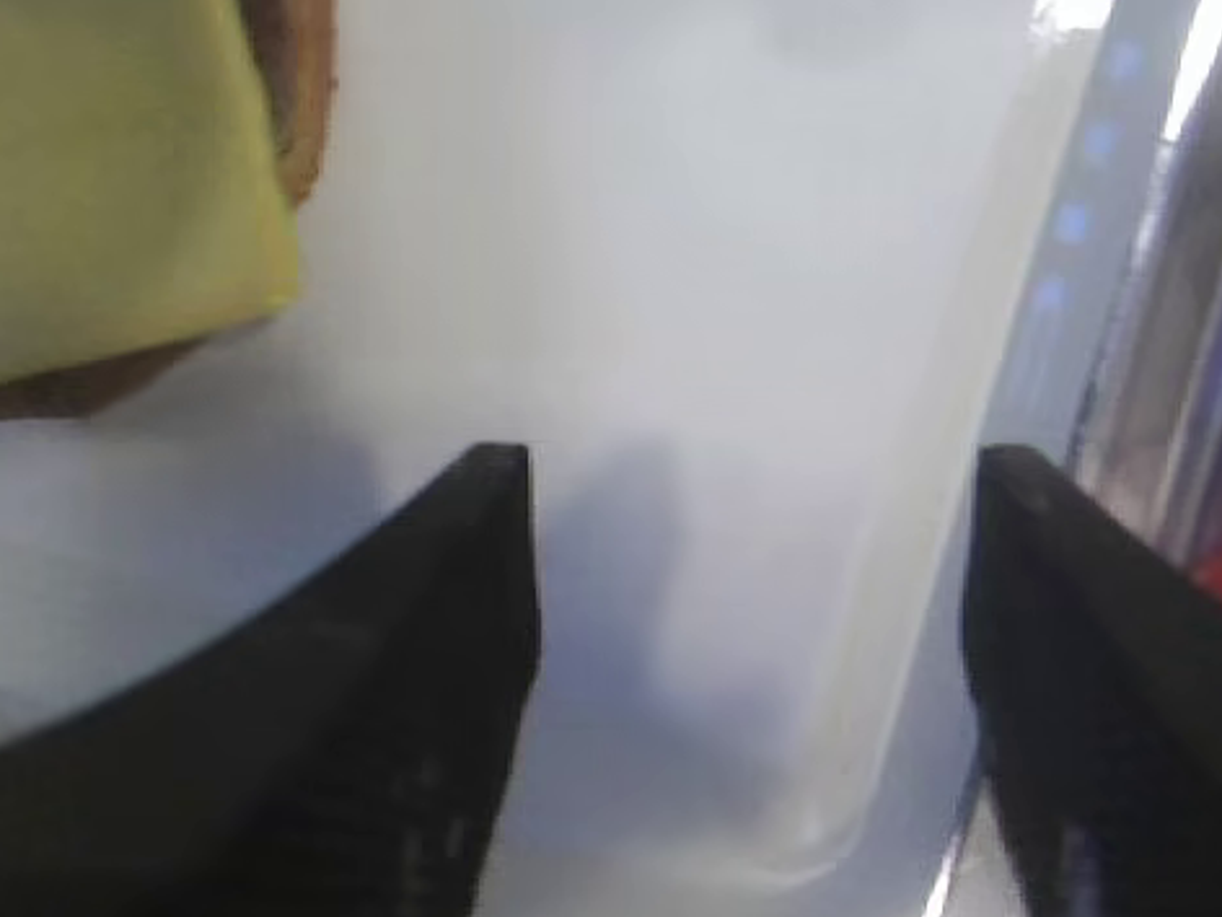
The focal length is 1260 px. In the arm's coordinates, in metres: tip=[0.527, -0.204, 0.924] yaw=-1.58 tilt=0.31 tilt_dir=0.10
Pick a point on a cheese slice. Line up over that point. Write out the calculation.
Cheese slice: pixel (107, 208)
Where the gripper would land: (772, 388)
Error right in the image ~ -0.088 m
Error up in the image ~ 0.031 m
Image right, in the arm's axes = (cos(yaw), sin(yaw)) = (cos(-1.58), sin(-1.58)) = (-0.009, -1.000)
Image up, in the arm's axes = (-sin(yaw), cos(yaw)) = (1.000, -0.009)
Move = error right * image right + error up * image up = -0.088 * (-0.009, -1.000) + 0.031 * (1.000, -0.009) = (0.032, 0.088) m
Target = tip + move = (0.527, -0.204) + (0.032, 0.088) = (0.559, -0.116) m
Distance to move = sqrt(0.032**2 + 0.088**2) = 0.094 m
Lined up before moving (within 0.02 m)? 0.094 >= 0.02, so no
